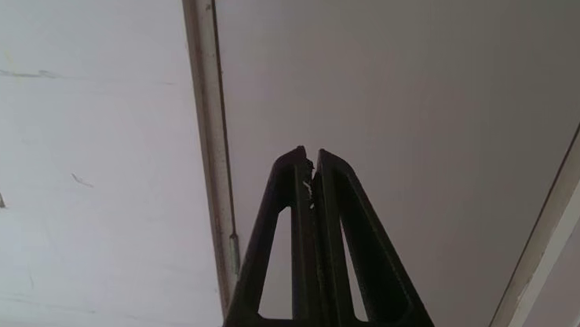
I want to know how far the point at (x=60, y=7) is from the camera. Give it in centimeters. Around 68.9 centimetres.
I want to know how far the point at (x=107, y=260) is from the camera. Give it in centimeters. Around 100.0 centimetres.
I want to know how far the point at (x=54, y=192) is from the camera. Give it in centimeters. Around 90.4 centimetres.
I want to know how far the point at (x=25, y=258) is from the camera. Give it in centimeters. Around 103.2 centimetres.
